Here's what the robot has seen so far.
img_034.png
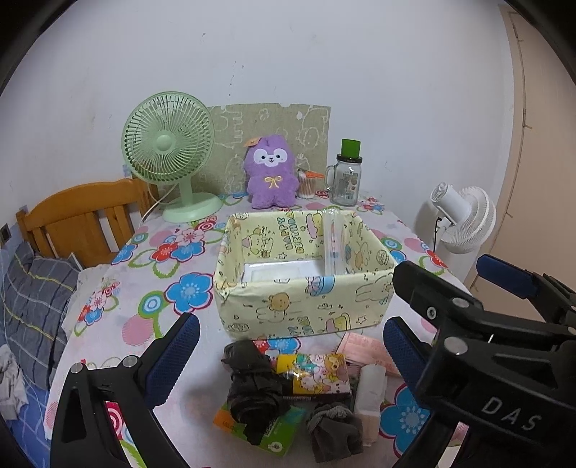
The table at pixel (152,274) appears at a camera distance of 0.345 m.
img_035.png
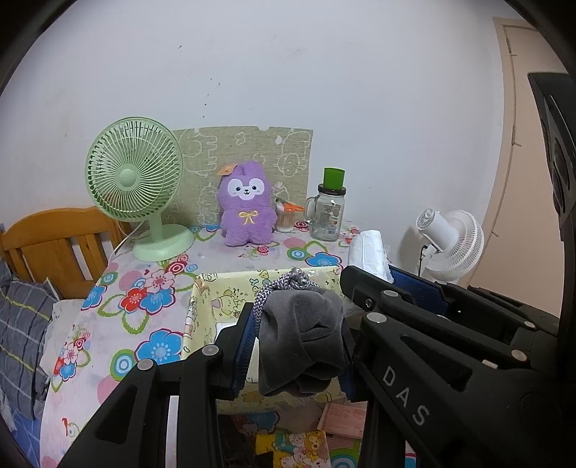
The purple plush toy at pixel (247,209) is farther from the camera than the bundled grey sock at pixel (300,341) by 0.436 m.
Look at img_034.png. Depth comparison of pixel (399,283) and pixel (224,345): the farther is pixel (224,345).
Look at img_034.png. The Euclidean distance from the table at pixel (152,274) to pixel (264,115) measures 0.520 m.
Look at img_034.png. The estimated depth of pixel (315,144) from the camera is 0.631 m.
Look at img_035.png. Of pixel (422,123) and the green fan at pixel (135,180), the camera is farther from pixel (422,123).
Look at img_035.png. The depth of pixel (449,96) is 0.542 m.
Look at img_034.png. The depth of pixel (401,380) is 0.202 m.
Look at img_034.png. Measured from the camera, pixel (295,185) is 0.583 m away.
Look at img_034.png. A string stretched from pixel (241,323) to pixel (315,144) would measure 0.594 m.
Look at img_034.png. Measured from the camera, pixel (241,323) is 0.220 m away.
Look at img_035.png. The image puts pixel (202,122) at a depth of 0.479 m.
